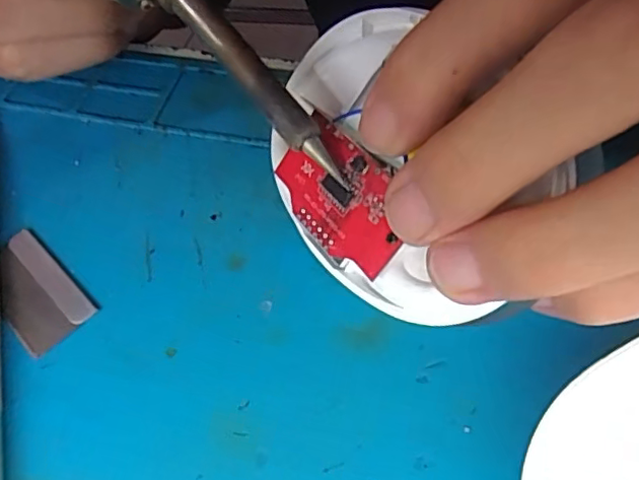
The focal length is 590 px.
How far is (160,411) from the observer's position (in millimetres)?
142

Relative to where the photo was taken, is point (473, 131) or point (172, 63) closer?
point (473, 131)

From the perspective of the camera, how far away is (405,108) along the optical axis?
0.118 meters

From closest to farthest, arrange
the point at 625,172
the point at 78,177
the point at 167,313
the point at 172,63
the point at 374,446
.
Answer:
the point at 625,172 < the point at 374,446 < the point at 167,313 < the point at 78,177 < the point at 172,63

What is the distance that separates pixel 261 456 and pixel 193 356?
3.1cm

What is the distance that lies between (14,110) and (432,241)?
0.158 metres

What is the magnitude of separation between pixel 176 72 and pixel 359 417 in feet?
0.442

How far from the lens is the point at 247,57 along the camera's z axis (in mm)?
140

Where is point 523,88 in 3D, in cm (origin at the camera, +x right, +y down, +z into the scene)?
(3.3, -2.4, 9.3)

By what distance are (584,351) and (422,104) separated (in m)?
0.063

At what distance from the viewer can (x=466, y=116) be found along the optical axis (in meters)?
0.101

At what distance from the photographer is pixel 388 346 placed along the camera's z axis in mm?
145

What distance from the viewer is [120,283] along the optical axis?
162 mm

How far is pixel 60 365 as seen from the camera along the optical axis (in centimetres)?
15.0

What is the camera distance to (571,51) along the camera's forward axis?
8.8 centimetres

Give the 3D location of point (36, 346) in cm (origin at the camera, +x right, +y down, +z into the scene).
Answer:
(-7.2, 2.7, 15.3)

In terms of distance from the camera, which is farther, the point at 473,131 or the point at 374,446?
the point at 374,446

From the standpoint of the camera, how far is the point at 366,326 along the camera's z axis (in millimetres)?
147

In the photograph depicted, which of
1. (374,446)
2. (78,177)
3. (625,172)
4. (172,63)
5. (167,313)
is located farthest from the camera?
(172,63)

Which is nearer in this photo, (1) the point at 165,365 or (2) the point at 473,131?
(2) the point at 473,131

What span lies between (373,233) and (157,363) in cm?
6.4

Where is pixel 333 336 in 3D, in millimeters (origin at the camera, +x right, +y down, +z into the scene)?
(3, 24, 147)

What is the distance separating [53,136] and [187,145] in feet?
0.150
